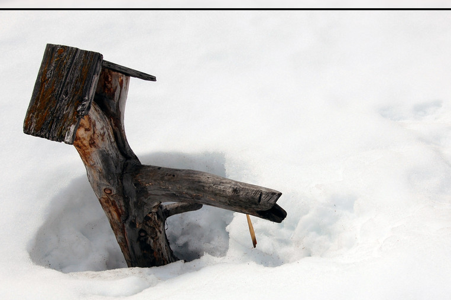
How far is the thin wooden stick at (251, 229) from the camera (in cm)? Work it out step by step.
Edge pixels: (247, 214), (255, 247)
True span ≈ 22.8 cm
Span in pixels = sqrt((255 - 247)^2 + (247 - 214)^2) = 34 px
Focal length ≈ 430 px
Distance = focal length * true span / span in pixels = 430 * 22.8 / 34 = 288.4 cm
